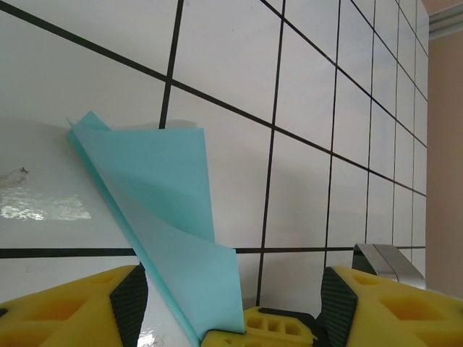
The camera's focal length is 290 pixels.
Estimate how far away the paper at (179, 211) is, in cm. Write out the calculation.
Actual size ≈ 12.9 cm
Opposite edges: (133, 130), (243, 324)
Size in pixels = sqrt((243 - 133)^2 + (324 - 130)^2) = 223 px
Distance from the camera = focal length * actual size / size in pixels = 290 * 12.9 / 223 = 16.8 cm
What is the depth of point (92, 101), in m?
0.140
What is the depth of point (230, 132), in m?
0.203
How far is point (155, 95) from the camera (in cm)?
16.4
